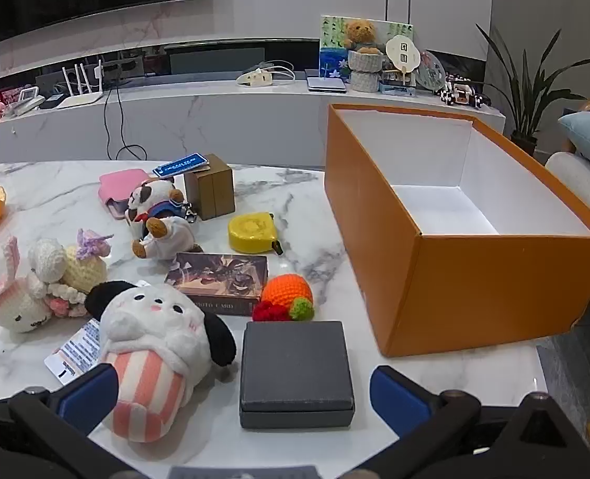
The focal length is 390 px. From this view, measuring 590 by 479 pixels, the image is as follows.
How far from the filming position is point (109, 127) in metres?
1.423

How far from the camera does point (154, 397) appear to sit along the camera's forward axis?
0.187m

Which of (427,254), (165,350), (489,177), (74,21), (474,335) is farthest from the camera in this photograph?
(74,21)

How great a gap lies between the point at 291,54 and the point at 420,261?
1.568 metres

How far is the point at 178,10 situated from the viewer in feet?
4.606

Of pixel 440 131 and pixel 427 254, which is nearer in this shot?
pixel 427 254

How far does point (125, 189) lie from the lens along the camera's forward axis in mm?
483

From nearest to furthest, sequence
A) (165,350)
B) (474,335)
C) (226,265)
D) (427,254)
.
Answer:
(165,350) < (427,254) < (474,335) < (226,265)

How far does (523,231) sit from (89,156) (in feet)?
5.267

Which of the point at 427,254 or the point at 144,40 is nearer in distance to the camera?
the point at 427,254

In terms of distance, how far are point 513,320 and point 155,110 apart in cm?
144.1

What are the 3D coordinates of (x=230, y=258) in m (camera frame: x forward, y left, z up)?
(0.339, 0.056, -0.016)

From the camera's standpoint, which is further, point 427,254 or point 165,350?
point 427,254

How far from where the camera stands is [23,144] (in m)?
1.418

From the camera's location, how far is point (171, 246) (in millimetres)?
358

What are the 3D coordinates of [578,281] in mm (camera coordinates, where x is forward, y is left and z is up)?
(270, -243, -28)

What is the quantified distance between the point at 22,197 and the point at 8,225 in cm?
9.2

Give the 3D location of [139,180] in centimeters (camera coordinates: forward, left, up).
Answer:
(50.4, 21.0, 8.4)

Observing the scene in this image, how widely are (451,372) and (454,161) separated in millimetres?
349

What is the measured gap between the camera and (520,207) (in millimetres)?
414

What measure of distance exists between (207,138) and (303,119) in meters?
0.375

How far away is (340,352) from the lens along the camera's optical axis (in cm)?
24.5

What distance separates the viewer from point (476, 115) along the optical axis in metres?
1.433
